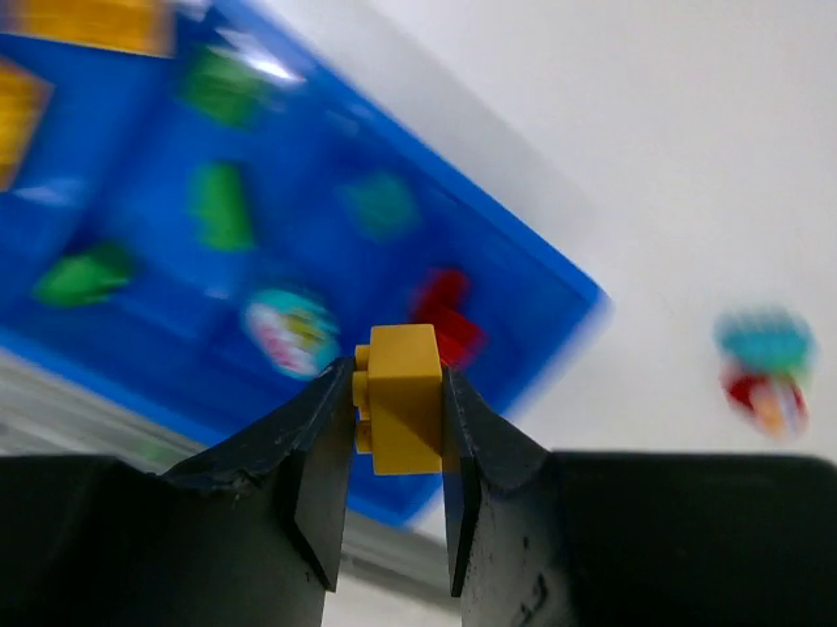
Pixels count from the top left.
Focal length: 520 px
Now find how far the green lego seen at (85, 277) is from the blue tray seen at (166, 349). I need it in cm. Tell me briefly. Approximately 6.1 centimeters.
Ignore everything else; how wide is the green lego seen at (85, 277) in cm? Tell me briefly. Looks like 2.9 centimeters.
